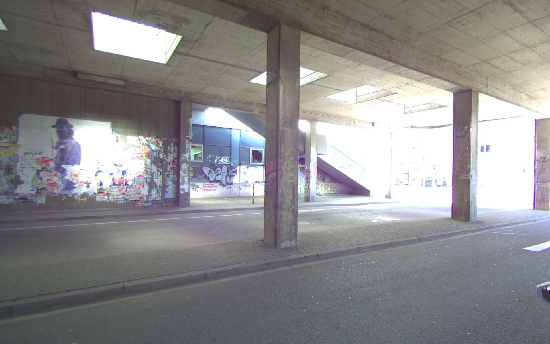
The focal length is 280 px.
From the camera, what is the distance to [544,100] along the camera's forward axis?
1241cm

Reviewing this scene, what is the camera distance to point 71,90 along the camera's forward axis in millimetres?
10384

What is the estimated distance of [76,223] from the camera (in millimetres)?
8098

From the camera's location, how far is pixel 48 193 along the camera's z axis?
396 inches

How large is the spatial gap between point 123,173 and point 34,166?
2740 mm

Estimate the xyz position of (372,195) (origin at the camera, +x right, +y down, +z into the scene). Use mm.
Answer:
(6654, 1439, 19620)

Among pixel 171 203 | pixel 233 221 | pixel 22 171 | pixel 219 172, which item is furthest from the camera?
pixel 219 172

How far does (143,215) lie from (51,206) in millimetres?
3367

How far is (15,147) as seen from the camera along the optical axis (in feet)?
31.4

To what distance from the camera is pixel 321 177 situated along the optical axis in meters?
21.1

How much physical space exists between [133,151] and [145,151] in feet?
1.57

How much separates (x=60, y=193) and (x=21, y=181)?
1.14 m

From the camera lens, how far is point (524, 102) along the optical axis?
37.1 feet

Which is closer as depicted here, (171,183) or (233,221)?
(233,221)

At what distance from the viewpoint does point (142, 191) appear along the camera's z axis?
38.2 ft

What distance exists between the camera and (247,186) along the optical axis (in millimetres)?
17960

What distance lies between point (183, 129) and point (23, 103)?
5333 mm

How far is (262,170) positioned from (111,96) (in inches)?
344

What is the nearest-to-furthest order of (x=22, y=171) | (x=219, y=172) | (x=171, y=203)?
1. (x=22, y=171)
2. (x=171, y=203)
3. (x=219, y=172)

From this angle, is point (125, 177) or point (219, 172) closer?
point (125, 177)

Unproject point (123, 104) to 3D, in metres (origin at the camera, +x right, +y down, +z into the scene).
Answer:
(-6.14, -2.67, 11.24)

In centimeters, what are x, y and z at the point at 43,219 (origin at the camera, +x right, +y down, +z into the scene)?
(-745, 139, 898)

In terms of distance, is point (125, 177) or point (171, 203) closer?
point (125, 177)
